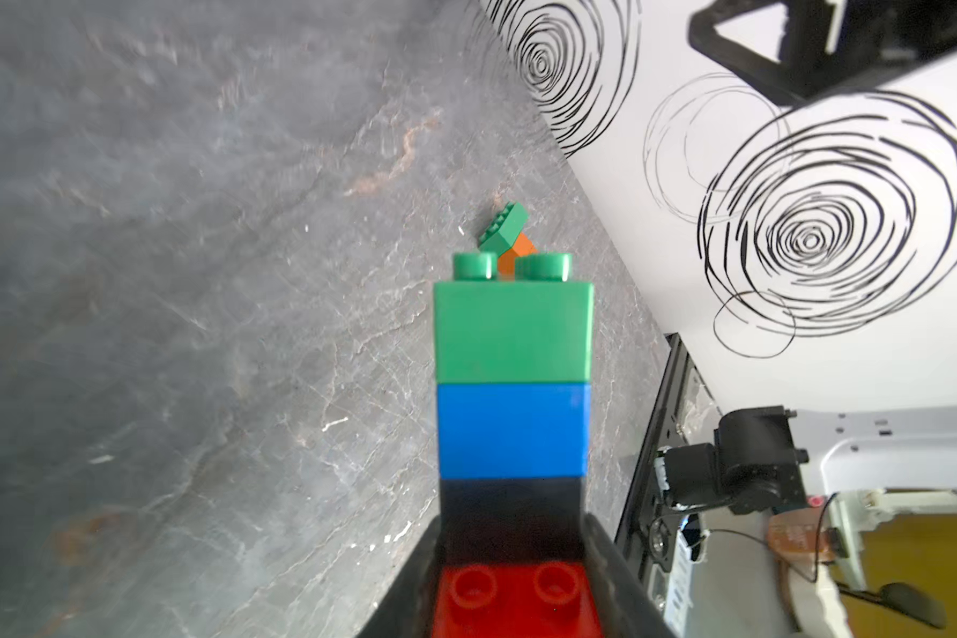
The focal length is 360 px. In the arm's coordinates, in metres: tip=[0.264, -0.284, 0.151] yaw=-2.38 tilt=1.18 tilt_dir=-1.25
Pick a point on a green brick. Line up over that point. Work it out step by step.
Green brick: at (512, 329)
Going straight down, the gripper lands at: (308, 538)
Offset right in the picture ~ -0.030 m (measured in the arm's xy plane; from this camera angle, the point appears right of the landing spot)
Offset up in the picture ~ 0.033 m
Picture right, in the arm's axes = (cos(yaw), sin(yaw)) = (cos(-2.38), sin(-2.38)) = (-0.724, -0.690)
Picture up, in the arm's axes = (-sin(yaw), cos(yaw)) = (0.690, -0.724)
Move = offset right * picture right + offset up * picture up = -0.030 * (-0.724, -0.690) + 0.033 * (0.690, -0.724) = (0.044, -0.003) m
Target = tip + move = (0.264, -0.284) + (0.044, -0.003) = (0.308, -0.287) m
Length of the move = sqrt(0.044**2 + (-0.003)**2) = 0.044 m
Already lined up (within 0.02 m)? 0.044 >= 0.02, so no
